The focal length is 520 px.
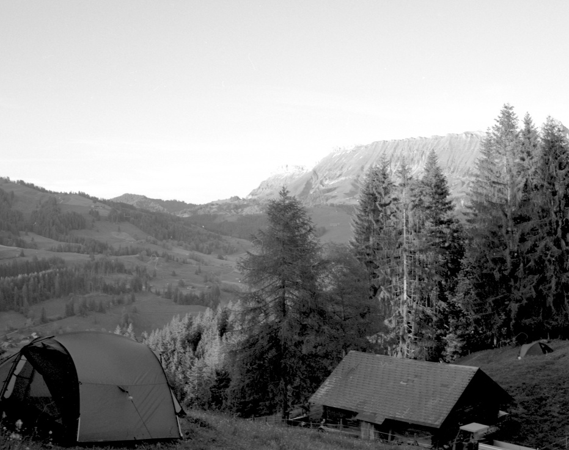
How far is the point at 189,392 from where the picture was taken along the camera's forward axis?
71.7 meters

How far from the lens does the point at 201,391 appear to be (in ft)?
220

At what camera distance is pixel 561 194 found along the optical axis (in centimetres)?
3818

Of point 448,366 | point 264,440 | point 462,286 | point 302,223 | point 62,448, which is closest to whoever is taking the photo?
point 62,448

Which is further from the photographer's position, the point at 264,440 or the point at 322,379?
the point at 322,379

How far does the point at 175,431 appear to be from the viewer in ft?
43.7

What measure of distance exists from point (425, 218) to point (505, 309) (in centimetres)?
1020

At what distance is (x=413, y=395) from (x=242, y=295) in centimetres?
1103

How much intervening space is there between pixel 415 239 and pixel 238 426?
28.6 m

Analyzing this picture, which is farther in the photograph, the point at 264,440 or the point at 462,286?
the point at 462,286

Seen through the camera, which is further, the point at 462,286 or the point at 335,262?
the point at 462,286

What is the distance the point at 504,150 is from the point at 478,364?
57.7 feet

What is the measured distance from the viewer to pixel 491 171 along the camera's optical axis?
1654 inches

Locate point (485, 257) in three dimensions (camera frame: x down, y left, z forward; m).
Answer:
(2.69, -16.29, 41.01)

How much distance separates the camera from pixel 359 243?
158 ft

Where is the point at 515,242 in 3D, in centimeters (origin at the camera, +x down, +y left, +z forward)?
(136, -1806, 3941)

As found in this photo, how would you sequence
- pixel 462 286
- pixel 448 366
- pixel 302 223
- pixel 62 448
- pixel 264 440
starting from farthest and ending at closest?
pixel 462 286 > pixel 302 223 > pixel 448 366 > pixel 264 440 > pixel 62 448

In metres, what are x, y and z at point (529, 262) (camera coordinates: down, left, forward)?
(2.93, -18.83, 38.66)

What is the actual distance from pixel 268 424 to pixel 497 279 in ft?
81.6

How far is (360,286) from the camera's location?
118ft

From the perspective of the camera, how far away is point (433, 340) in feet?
140

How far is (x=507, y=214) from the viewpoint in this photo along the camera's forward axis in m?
40.6

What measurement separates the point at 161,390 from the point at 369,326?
25.5m
